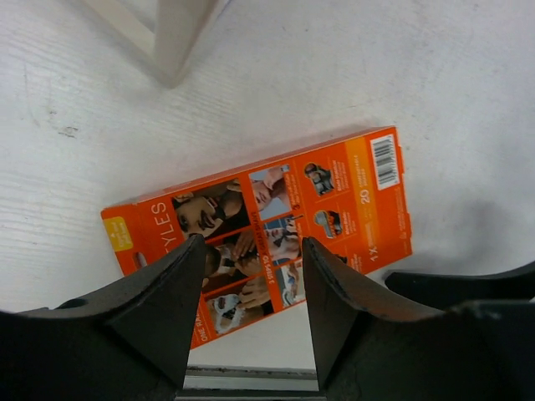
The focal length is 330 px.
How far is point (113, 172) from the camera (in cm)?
19.0
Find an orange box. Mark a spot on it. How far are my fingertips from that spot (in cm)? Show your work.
Where the fingertips would meet: at (254, 242), depth ≈ 14.9 cm
Orange box: at (335, 191), depth ≈ 21.3 cm
Ahead = object depth - fingertip depth = 21.3 - 14.9 = 6.4 cm
Right of the fingertips ≈ 5.0 cm
Down from the fingertips ≈ -2.5 cm
Straight-line distance = sqrt(ahead^2 + right^2 + down^2) = sqrt(6.4^2 + 5.0^2 + (-2.5)^2) = 8.5 cm
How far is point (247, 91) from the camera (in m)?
0.207
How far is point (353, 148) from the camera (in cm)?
21.2
